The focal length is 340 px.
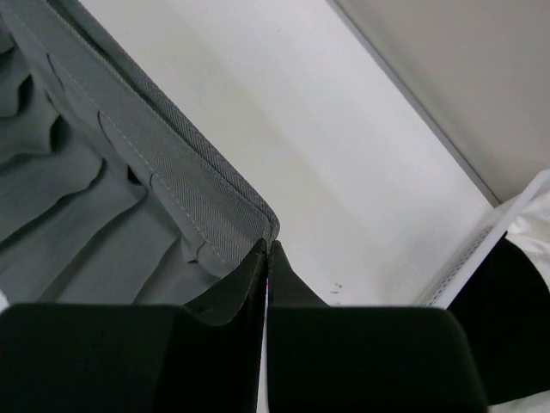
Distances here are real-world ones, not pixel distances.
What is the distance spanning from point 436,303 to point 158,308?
0.400 m

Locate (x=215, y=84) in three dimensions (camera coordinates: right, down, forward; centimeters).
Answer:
(-9.0, -16.0, 45.0)

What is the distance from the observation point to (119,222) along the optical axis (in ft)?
1.171

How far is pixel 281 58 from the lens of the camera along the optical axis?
0.484 m

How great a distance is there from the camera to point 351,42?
52.5cm

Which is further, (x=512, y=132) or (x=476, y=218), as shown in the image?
(x=476, y=218)

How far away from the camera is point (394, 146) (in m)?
0.513

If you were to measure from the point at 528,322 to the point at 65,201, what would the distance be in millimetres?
604

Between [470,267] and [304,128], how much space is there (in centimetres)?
27.4

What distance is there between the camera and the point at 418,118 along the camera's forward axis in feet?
1.757

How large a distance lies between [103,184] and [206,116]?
15.4 cm

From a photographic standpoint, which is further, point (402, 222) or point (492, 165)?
point (492, 165)

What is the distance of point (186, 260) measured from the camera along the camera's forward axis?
1.136ft

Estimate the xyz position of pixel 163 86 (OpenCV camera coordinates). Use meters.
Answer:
(-0.153, -0.151, 0.430)

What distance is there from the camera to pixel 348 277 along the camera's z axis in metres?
0.454

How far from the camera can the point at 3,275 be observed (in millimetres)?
336

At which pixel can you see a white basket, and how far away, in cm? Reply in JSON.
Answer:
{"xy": [471, 251], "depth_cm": 43.4}

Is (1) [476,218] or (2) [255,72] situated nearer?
(2) [255,72]
